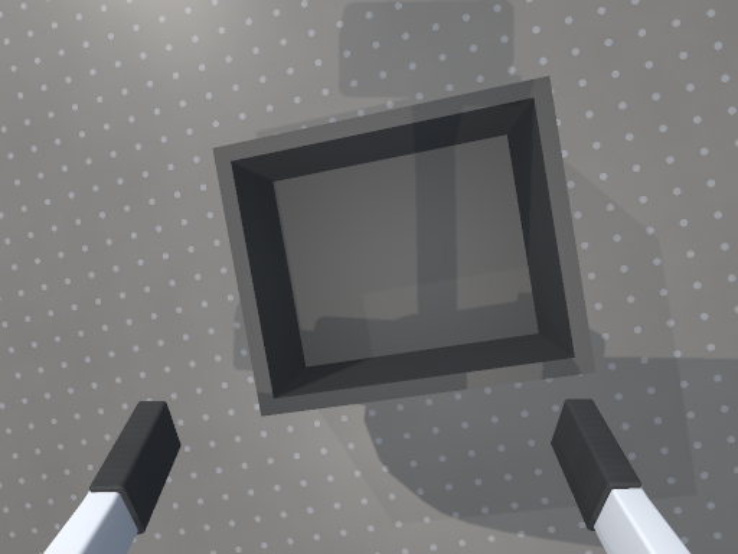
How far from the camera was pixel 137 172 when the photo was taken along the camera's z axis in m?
0.20

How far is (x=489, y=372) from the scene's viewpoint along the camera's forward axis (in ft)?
0.45

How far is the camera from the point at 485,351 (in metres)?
0.16

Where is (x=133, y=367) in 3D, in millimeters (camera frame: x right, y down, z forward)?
(-109, 42, 202)

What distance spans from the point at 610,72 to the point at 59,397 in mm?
280

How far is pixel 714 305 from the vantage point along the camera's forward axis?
6.74 inches

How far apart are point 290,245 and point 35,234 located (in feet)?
0.41

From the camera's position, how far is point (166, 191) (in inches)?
7.69

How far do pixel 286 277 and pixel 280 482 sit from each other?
0.306 ft

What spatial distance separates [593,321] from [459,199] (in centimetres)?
7.3

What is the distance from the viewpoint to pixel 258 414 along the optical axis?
0.642 ft

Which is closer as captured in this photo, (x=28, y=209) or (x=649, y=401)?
(x=649, y=401)

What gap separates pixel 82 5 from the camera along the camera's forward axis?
7.69 inches

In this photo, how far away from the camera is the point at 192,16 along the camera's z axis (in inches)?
7.47

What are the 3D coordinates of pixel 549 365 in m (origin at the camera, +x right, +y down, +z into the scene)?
(0.056, 0.028, 0.136)

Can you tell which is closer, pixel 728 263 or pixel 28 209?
pixel 728 263

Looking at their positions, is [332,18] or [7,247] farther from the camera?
[7,247]

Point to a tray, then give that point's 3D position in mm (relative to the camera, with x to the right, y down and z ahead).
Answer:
(407, 251), at (16, -10, 181)
